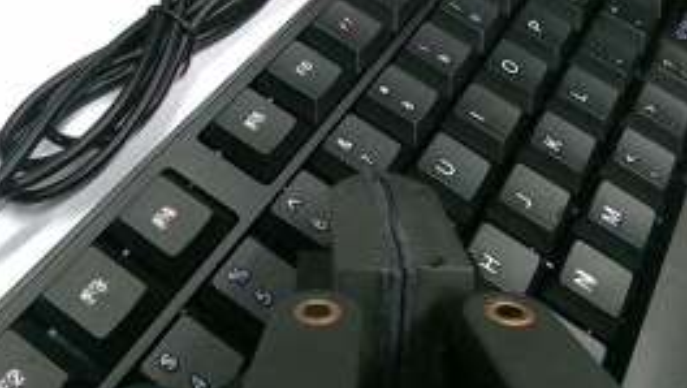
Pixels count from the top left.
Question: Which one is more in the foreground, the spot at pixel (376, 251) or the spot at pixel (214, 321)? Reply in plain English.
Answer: Pretty sure it's the spot at pixel (376, 251).

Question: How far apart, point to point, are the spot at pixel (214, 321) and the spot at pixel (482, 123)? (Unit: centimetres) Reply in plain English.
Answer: ~7.7 cm

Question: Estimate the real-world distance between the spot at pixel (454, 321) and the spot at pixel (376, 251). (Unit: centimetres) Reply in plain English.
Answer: Looks like 1.4 cm.

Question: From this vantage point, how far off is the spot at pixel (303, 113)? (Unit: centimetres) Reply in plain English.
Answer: That's 13.1 cm.

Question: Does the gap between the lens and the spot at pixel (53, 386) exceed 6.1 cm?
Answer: yes

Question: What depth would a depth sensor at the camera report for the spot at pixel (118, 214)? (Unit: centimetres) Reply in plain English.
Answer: About 11.1 cm from the camera.

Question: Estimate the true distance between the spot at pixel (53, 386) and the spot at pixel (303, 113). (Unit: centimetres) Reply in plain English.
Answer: Roughly 7.5 cm.

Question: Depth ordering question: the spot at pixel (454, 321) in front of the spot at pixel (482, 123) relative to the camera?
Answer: yes

